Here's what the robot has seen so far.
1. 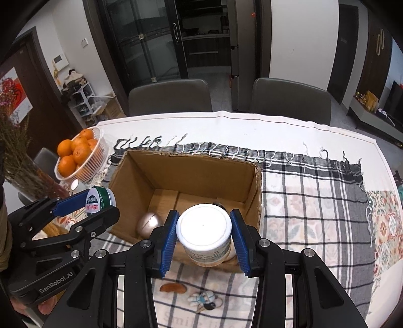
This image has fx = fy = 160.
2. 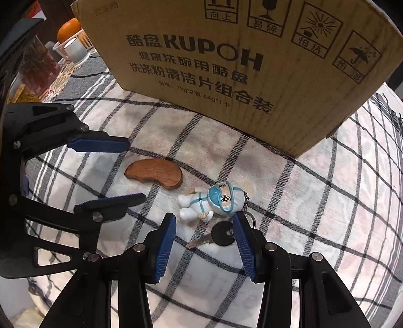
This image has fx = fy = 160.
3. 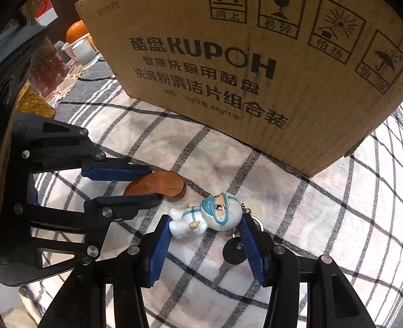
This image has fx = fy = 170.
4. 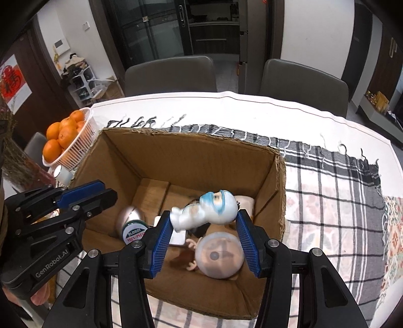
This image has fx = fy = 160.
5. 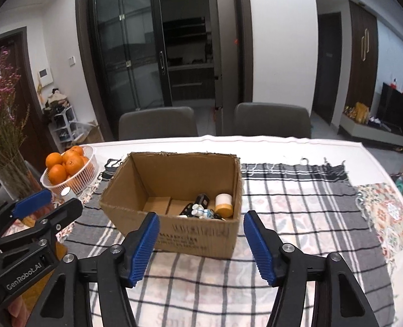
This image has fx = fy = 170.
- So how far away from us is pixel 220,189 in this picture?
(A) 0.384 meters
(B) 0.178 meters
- (A)
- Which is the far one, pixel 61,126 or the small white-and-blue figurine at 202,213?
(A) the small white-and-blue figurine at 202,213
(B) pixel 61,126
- (B)
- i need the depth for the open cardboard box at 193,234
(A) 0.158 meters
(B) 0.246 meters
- (B)
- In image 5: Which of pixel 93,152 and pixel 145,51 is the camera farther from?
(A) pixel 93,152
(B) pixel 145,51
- (B)
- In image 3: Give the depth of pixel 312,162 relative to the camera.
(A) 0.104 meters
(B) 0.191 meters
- (A)
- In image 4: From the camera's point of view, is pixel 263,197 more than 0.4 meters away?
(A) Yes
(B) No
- (B)
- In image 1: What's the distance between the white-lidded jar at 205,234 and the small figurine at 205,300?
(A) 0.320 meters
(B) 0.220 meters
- (B)
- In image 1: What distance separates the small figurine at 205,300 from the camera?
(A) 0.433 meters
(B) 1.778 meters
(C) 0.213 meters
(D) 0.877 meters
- (C)
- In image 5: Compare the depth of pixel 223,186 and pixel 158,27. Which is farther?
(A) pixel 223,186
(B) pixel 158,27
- (B)
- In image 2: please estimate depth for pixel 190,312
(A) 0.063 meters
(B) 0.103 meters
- (B)
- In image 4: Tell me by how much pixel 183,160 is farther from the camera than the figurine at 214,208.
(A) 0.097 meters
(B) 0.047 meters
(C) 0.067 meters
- (A)
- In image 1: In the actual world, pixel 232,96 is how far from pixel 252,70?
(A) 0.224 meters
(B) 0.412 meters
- (B)
